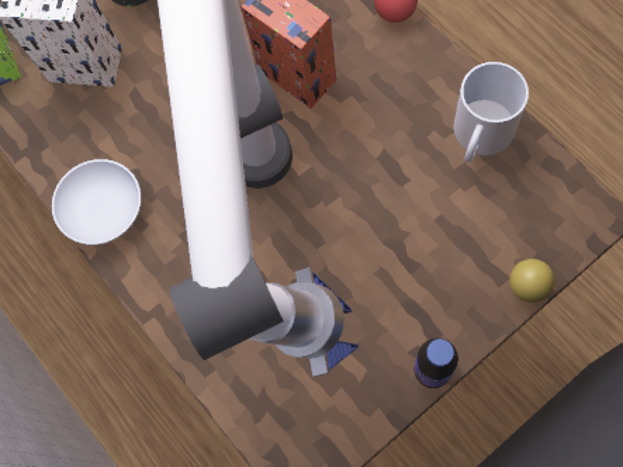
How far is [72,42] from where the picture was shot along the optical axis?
1.11m

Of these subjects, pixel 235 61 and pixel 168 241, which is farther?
pixel 168 241

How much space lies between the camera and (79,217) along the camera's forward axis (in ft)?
3.79

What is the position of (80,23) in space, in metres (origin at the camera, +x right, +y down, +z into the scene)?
(-0.301, -0.274, 1.082)

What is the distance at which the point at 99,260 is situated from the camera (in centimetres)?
113.7

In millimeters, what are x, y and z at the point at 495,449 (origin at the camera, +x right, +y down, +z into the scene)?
(376, 440, 1654)

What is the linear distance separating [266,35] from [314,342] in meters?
0.44

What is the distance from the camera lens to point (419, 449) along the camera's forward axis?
1670 mm

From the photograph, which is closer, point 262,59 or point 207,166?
point 207,166

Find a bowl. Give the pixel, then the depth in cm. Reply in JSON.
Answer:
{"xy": [96, 201], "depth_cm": 116.0}

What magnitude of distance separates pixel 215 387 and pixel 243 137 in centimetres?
32.7

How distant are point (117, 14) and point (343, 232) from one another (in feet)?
1.62

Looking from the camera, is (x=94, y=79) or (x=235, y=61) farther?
(x=94, y=79)

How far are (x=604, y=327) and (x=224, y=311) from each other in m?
1.24

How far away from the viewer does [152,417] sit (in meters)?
1.73

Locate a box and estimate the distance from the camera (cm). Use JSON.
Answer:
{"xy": [61, 28], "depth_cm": 107.7}

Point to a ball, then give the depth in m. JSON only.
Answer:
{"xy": [532, 280], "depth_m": 1.024}

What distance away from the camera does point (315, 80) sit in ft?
3.71

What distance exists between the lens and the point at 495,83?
111.5 cm

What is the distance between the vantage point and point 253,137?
1.04 meters
